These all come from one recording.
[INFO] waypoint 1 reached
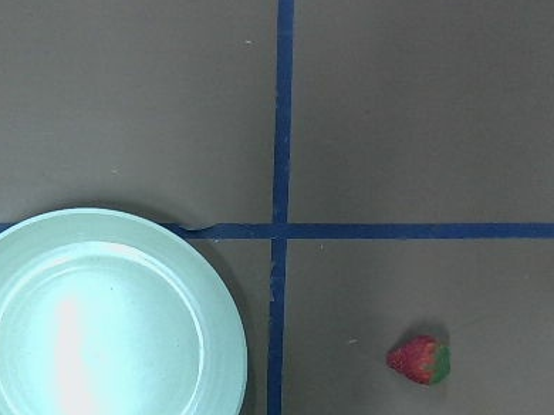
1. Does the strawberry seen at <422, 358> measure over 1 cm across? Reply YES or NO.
YES
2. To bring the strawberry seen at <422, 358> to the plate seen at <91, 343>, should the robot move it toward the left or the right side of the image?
Left
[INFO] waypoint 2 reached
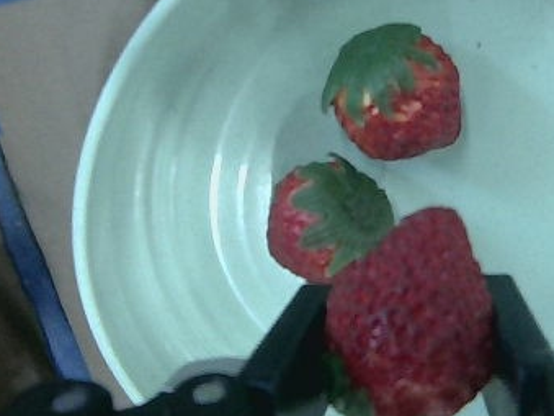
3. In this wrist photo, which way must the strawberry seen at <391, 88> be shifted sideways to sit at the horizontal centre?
Left
